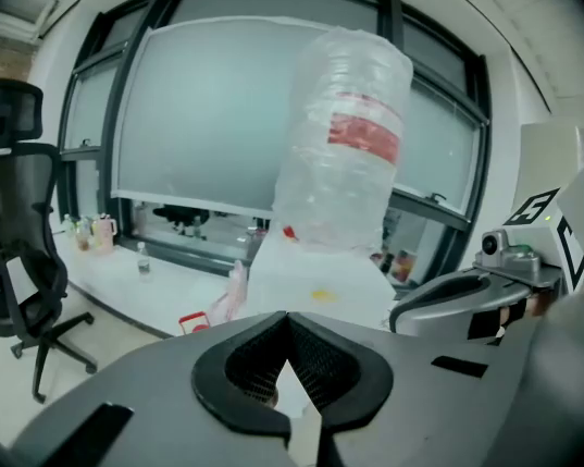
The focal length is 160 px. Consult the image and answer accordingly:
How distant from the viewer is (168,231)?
1025 mm

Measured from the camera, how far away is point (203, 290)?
79.5cm

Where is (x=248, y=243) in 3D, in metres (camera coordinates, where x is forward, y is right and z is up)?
(1.044, -0.282, -0.064)

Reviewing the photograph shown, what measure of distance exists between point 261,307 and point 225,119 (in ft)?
2.98

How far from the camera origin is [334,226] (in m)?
0.30

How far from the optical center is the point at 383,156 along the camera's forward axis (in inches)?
10.27

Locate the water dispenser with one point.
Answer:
[311,281]

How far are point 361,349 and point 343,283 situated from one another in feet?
0.81

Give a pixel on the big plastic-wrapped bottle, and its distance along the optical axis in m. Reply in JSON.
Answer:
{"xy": [347, 140], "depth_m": 0.248}

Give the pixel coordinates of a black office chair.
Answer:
[2,228]

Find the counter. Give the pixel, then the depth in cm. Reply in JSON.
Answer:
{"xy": [163, 293], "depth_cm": 67.3}

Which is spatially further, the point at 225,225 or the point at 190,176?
the point at 225,225

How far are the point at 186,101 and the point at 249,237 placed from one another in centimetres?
91.2

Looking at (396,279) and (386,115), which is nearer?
(386,115)

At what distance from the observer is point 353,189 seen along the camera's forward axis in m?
0.28

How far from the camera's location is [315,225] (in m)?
0.31

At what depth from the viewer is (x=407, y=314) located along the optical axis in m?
0.10

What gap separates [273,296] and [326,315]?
0.11 meters

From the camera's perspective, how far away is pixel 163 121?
69.7 cm

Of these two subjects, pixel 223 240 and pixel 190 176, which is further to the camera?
pixel 223 240

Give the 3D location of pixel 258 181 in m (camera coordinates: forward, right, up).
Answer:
(0.843, -0.178, 0.280)
